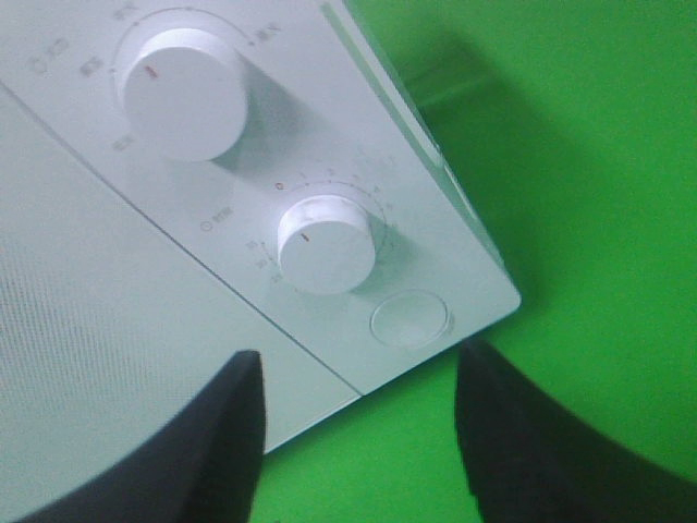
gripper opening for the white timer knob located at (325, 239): 3 centimeters
